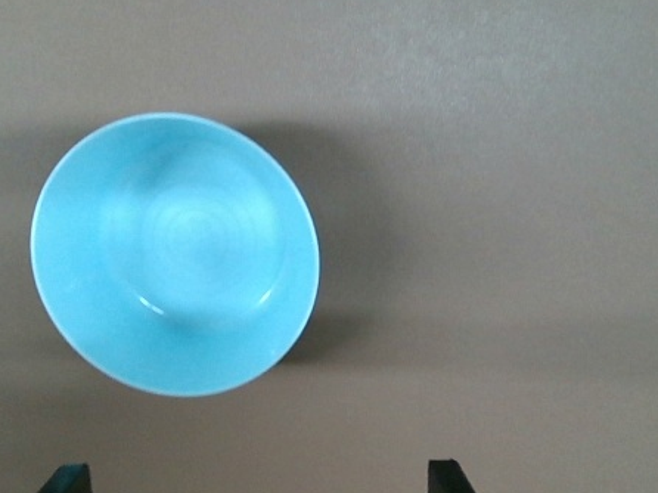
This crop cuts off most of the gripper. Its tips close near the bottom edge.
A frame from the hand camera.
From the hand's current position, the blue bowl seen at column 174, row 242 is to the left.
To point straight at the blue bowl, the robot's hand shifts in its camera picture up.
